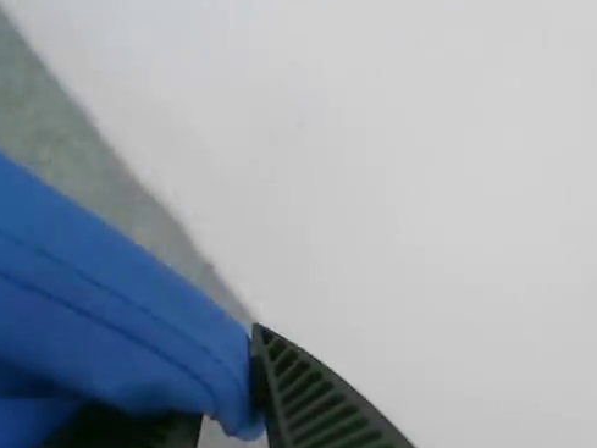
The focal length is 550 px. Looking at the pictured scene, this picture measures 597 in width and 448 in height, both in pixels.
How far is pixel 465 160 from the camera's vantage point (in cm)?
33.6

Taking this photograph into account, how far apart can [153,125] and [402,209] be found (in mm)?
175

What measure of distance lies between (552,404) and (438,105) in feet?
0.929

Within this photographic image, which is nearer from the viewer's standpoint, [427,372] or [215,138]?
[215,138]

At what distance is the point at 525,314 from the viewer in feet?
1.311

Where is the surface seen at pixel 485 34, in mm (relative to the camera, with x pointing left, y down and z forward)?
(-96, -97, 292)

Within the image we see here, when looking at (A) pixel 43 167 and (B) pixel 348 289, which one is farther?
(B) pixel 348 289

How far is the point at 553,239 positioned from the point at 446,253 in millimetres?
66

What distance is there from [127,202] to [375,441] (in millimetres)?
317

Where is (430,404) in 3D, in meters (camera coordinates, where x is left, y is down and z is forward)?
(-0.117, 0.161, 0.488)

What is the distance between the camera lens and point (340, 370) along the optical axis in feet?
1.586

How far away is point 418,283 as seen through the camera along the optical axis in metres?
0.404

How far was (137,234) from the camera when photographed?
375 mm

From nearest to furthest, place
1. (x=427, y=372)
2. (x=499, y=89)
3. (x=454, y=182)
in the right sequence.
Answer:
(x=499, y=89) → (x=454, y=182) → (x=427, y=372)

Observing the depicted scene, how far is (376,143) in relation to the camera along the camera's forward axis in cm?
34.3

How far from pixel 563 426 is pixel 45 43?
490 millimetres

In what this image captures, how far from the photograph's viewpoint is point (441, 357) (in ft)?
1.463

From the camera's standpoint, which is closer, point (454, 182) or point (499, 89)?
point (499, 89)

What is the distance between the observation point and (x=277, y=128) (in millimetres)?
351

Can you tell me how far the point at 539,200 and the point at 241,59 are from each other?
19.9 centimetres

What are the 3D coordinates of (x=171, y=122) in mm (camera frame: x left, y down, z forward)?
(84, -67, 363)

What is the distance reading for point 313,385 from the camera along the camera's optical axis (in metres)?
0.109

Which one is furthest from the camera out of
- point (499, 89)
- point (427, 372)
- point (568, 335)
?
point (427, 372)
